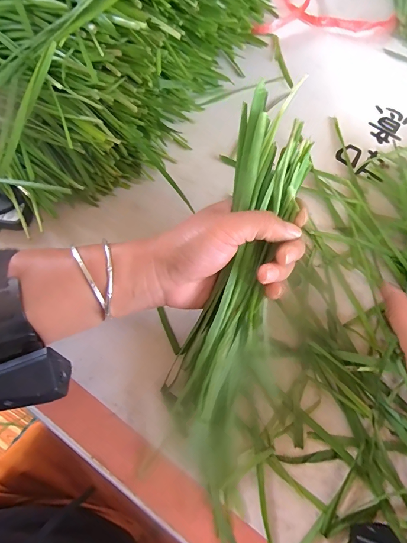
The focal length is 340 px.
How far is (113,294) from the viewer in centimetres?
23.4

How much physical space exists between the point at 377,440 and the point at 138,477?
187 millimetres

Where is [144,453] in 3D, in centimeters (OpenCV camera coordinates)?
(-4.5, 14.0, 25.8)

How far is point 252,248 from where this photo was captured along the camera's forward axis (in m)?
0.24

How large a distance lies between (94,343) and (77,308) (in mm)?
58

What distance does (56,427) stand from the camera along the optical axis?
263mm

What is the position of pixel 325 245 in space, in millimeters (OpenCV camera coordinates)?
(115, -24, 316)

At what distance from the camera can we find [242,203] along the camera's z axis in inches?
9.27

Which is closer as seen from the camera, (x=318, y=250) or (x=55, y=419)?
(x=55, y=419)

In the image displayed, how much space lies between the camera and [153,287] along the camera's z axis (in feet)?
0.78

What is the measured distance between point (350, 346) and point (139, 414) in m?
0.18

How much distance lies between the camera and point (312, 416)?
268 millimetres

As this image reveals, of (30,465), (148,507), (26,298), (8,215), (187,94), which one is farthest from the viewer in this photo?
(30,465)

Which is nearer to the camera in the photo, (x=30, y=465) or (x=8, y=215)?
(x=8, y=215)

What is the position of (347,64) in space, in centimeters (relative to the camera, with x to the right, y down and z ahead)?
(16.9, -24.4, 39.5)

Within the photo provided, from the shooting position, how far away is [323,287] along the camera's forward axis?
30.2 centimetres

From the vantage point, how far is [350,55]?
0.40 metres

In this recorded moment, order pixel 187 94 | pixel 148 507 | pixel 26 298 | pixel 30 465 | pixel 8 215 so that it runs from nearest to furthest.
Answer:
1. pixel 26 298
2. pixel 148 507
3. pixel 8 215
4. pixel 187 94
5. pixel 30 465

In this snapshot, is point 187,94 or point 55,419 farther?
point 187,94

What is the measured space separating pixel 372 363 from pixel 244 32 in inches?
14.65

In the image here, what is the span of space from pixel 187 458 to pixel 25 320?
0.16 m

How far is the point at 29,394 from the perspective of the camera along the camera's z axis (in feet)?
0.71

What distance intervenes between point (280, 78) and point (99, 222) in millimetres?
261
